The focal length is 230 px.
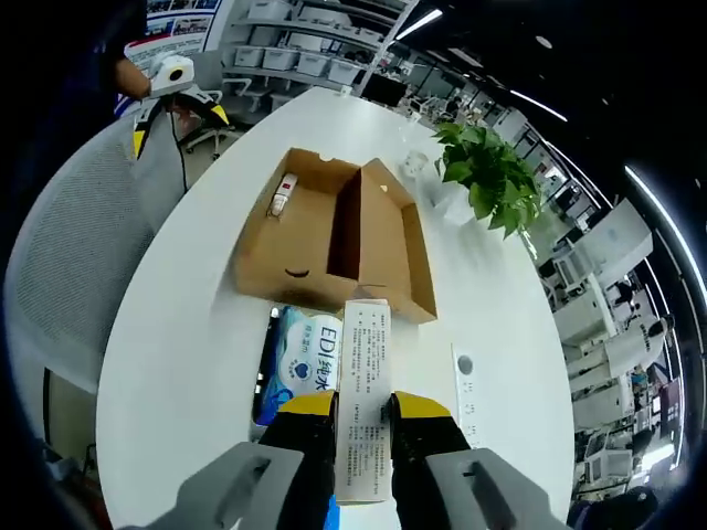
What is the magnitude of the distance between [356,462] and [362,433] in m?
0.017

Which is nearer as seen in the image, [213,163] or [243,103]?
[213,163]

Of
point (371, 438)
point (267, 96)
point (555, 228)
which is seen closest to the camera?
point (371, 438)

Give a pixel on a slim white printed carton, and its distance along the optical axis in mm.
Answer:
[362,399], 107 mm

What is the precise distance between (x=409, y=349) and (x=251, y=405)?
25.4 cm

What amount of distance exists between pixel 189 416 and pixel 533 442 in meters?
0.684

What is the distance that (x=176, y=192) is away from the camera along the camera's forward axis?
323mm

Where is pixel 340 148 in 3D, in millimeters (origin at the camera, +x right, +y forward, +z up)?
(-78, 643, 430)

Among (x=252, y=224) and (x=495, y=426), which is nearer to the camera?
(x=252, y=224)

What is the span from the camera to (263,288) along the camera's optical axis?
28.6cm

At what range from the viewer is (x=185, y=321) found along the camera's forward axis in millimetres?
241

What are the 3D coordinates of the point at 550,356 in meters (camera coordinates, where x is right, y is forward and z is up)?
(0.608, 0.562, -0.235)

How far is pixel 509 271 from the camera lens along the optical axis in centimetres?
68.4

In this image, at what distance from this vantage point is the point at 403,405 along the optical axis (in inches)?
3.63

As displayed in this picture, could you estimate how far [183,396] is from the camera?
195 millimetres

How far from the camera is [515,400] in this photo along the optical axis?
15.93 inches

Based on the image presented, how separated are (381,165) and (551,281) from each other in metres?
3.428

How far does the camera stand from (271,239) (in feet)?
1.194
